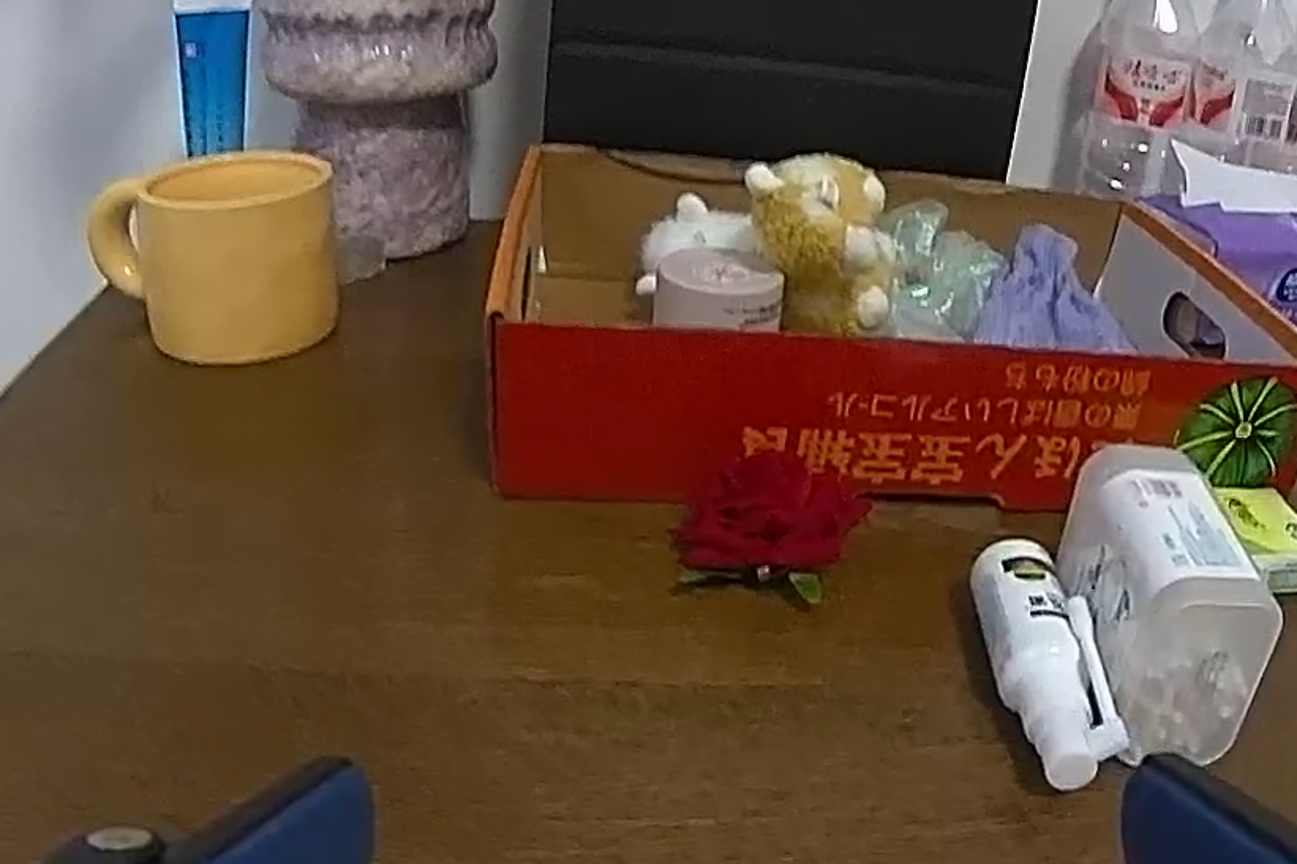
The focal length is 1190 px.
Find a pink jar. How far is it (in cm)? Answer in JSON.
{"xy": [716, 289], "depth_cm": 48.7}
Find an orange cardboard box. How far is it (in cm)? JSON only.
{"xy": [906, 436], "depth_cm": 42.5}
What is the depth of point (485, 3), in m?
0.60
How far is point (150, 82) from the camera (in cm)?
66.6
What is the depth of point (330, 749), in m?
0.30
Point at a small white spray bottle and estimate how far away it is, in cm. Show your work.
Location: (1043, 661)
Edges: (992, 679), (1097, 648)
Size in the image = √((1097 − 992)² + (679 − 648)²) = 109 px
Real size ≈ 3.1 cm
Distance = focal length × real size / size in the image = 1190 × 3.1 / 109 = 33.8 cm
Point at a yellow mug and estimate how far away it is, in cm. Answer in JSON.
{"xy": [234, 255], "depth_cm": 47.5}
